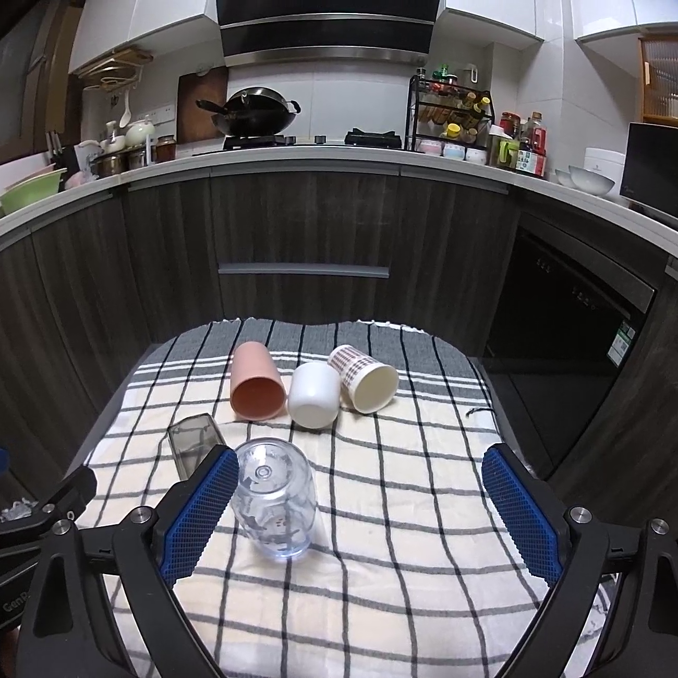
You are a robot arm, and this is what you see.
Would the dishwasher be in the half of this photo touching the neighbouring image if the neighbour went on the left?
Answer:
No
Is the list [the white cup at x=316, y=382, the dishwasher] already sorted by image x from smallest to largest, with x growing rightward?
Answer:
Yes
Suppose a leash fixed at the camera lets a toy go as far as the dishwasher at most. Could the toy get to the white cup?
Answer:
Yes
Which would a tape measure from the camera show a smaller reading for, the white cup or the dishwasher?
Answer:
The white cup
